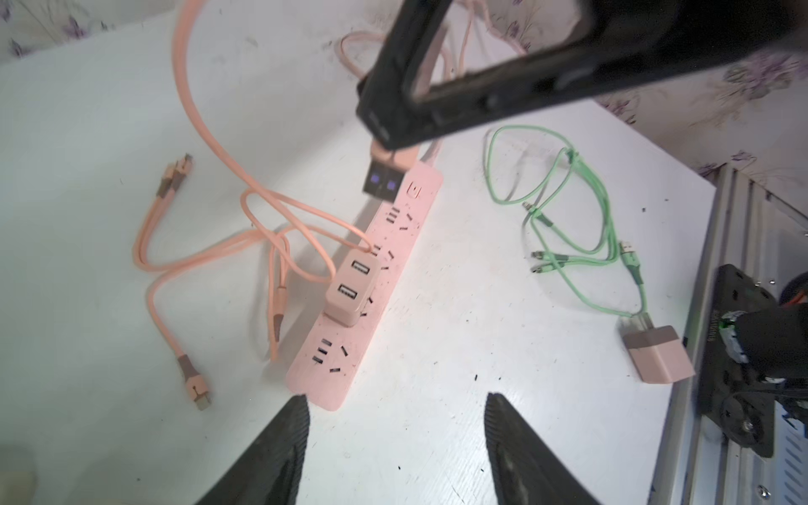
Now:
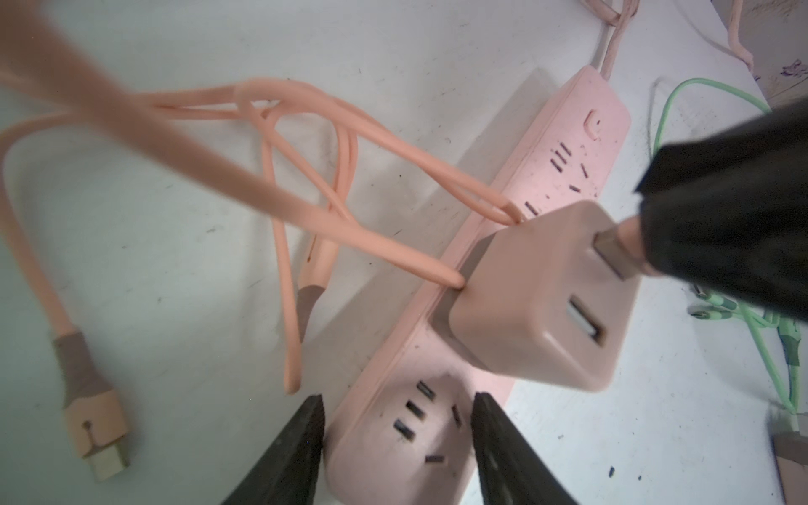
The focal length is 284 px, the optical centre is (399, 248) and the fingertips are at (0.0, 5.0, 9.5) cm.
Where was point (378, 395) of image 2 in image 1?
[304, 348]
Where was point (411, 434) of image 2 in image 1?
[321, 361]
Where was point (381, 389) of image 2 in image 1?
[305, 345]
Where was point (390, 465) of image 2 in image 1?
[312, 375]
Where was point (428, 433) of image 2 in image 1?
[329, 359]
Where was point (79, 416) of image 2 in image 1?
[191, 384]
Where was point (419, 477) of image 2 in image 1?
[327, 378]
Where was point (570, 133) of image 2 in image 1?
[397, 200]
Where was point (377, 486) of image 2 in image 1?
[307, 383]
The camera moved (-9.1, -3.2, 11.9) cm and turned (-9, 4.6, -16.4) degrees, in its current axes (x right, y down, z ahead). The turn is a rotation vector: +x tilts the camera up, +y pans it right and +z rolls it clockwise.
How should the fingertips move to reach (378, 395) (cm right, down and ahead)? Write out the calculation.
Match in image 1: (304, 348)
Lens distortion: small
Without the rotation = (304, 348) rotated by (9, -4.6, 16.4) degrees = (264, 270)
Shift in y = 270 − 395 = -125 px
Pixels from centre = 270 − 248 = 22 px
Depth = (focal length × move down − pixels from centre × move ahead) ÷ shift = (284 × (-3.2) − 22 × 11.9) ÷ (-125) = (-908.8 − 261.8) ÷ (-125) = -1170.6 ÷ (-125) = 9.4 cm
Right of the camera ≈ -0.7 cm
Down from the camera ≈ 4.5 cm
Offset = (right, down, depth) − fingertips = (-0.7, 4.5, 9.4) − (0.0, 5.0, 9.5) = (-0.7, -0.5, -0.1) cm
Between the fingers? yes
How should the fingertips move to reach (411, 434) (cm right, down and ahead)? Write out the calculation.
Match in image 1: (321, 361)
Lens distortion: small
Without the rotation = (321, 361) rotated by (9, -4.6, 16.4) degrees = (278, 286)
Shift in y = 286 − 434 = -148 px
Pixels from centre = 286 − 248 = 38 px
Depth = (focal length × move down − pixels from centre × move ahead) ÷ shift = (284 × (-3.2) − 38 × 11.9) ÷ (-148) = (-908.8 − 452.2) ÷ (-148) = -1361 ÷ (-148) = 9.2 cm
Right of the camera ≈ 0.4 cm
Down from the camera ≈ 5.6 cm
Offset = (right, down, depth) − fingertips = (0.4, 5.6, 9.2) − (0.0, 5.0, 9.5) = (0.4, 0.6, -0.3) cm
Between the fingers? yes
